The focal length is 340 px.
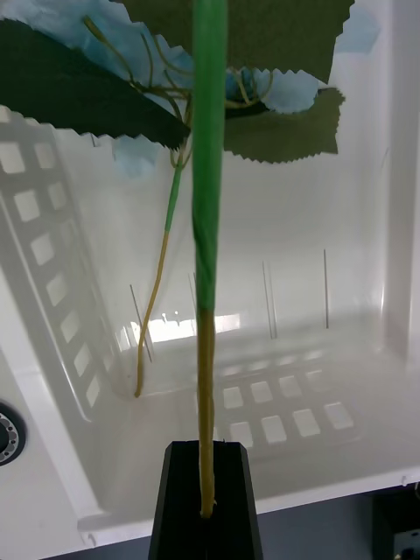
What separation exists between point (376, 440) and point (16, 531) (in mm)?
392

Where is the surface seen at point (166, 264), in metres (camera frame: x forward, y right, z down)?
(0.271, -0.033, -0.012)

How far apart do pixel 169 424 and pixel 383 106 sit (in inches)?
11.44

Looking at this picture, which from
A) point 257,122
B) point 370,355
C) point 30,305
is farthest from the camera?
point 370,355

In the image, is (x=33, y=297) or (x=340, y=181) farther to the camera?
(x=340, y=181)

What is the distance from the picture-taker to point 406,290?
271mm

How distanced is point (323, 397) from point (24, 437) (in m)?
0.28

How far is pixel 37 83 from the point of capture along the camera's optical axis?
140mm

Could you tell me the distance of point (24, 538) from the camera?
1.243ft

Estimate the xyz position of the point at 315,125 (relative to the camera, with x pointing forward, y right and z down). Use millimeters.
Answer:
(238, 75, -108)

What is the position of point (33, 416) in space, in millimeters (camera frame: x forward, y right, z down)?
(188, -96, 75)

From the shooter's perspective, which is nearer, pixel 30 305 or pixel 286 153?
pixel 30 305

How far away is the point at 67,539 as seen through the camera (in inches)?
15.10

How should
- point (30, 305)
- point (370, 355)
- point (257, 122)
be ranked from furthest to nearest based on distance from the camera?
point (370, 355) → point (257, 122) → point (30, 305)

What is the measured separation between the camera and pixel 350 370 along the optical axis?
29.9 cm

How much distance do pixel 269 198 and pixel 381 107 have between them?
100 millimetres

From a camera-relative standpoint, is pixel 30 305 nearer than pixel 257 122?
Yes

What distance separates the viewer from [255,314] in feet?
0.96

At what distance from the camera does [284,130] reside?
23.9cm

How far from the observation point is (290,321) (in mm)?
299

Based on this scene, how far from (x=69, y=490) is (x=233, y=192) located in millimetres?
226

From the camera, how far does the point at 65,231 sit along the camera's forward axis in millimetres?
231

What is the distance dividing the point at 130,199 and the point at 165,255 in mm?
50
